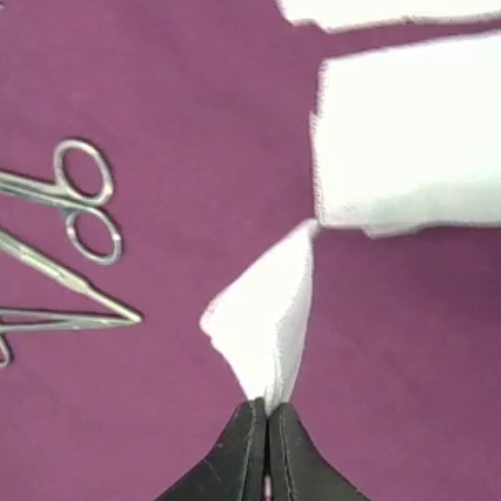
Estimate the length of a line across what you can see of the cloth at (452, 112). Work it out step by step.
Actual size ≈ 4.9 cm
Endpoints: (447, 38), (461, 224)
Size in pixels = √((461 − 447)² + (224 − 38)²) = 187 px
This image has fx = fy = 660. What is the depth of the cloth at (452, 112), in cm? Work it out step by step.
Distance = focal length × actual size ÷ size in pixels = 660 × 4.9 ÷ 187 = 17.3 cm
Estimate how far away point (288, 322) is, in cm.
13.4
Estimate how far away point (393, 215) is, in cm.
19.2
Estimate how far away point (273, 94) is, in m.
0.197
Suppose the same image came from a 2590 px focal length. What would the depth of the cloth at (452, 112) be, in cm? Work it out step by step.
Distance = focal length × actual size ÷ size in pixels = 2590 × 4.9 ÷ 187 = 67.9 cm
